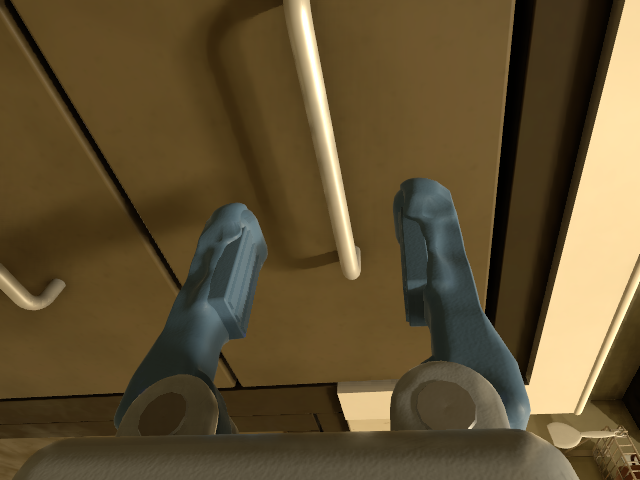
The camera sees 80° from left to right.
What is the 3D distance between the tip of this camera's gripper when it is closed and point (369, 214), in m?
0.066

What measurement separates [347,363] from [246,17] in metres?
0.215

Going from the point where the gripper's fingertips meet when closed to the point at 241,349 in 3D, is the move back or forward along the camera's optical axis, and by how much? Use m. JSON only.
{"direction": "forward", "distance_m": 0.140}

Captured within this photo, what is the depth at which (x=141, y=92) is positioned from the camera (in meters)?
0.155

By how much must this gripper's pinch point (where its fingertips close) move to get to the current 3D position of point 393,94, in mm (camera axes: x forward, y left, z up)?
(26, -26, 51)

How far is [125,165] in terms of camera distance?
17.7 centimetres

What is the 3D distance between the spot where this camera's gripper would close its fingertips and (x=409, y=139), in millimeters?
63

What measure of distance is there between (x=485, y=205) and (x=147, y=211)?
0.541 ft

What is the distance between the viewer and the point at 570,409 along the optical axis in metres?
0.271

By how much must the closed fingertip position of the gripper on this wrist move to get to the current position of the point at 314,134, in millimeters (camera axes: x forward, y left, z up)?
(12, 4, 32)

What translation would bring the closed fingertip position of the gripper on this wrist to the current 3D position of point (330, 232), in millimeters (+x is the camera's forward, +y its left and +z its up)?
(71, -3, -2)

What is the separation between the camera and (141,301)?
0.238 m

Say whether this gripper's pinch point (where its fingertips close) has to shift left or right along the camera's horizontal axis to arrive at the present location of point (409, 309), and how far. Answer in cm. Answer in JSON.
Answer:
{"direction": "right", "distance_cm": 1.9}

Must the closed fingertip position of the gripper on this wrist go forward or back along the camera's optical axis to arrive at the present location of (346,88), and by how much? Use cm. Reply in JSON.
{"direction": "forward", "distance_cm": 2.6}

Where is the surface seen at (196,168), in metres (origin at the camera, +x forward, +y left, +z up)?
(0.175, 0.057, 0.033)

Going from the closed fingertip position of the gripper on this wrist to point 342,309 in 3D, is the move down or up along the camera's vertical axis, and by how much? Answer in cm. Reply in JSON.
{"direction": "down", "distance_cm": 4.8}

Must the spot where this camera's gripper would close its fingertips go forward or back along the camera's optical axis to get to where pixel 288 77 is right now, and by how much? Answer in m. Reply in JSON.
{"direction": "forward", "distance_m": 0.025}

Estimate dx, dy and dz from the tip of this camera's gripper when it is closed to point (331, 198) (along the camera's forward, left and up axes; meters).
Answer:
(0.028, -0.002, 0.011)

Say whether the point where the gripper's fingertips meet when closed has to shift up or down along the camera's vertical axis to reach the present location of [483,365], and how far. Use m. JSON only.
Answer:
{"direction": "down", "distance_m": 0.028}

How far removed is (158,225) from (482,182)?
16.0 centimetres
